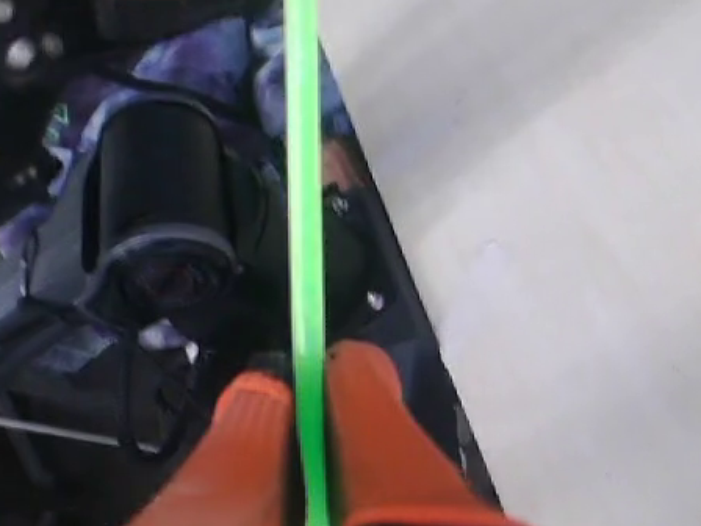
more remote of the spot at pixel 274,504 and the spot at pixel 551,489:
the spot at pixel 551,489
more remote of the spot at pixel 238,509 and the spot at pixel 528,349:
the spot at pixel 528,349
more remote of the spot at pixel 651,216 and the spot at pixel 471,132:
the spot at pixel 471,132
